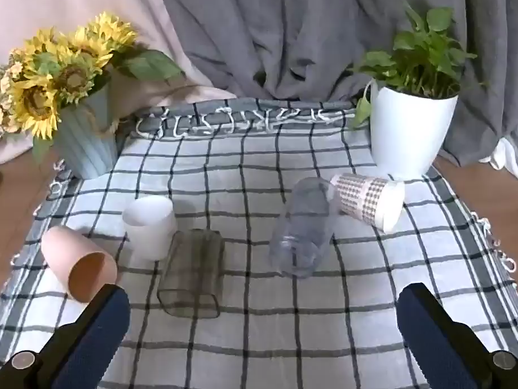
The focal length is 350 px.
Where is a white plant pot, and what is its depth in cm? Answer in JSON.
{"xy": [409, 126], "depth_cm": 47.2}
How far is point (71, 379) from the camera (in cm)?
6.8
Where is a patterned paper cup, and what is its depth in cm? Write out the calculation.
Location: (375, 202)
Opposite edges: (361, 221), (370, 177)
Size in the image = √((370 - 361)² + (221 - 177)²) = 45 px
Physical size ≈ 5.9 cm
Distance from the camera = focal length × physical size / size in the image = 350 × 5.9 / 45 = 45.9 cm
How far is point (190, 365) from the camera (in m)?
0.329
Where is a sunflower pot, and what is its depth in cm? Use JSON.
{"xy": [87, 131], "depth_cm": 51.9}
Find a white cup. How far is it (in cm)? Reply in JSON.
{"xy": [159, 228], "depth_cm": 40.4}
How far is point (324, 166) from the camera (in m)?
0.576
